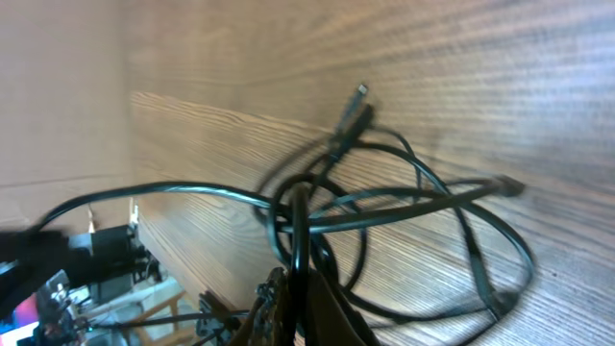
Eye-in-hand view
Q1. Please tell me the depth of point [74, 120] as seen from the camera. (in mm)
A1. The distance from the camera to point [74, 120] is 739 mm.

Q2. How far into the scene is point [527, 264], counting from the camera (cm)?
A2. Looking through the camera, point [527, 264] is about 23.4 cm away.

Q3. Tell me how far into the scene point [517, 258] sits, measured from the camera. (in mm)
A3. Looking through the camera, point [517, 258] is about 238 mm away.

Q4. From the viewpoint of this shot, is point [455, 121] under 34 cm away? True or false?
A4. true

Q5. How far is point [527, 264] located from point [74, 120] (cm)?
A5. Between point [527, 264] and point [74, 120], the distance is 90.0 cm.

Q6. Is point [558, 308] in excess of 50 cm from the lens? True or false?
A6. false

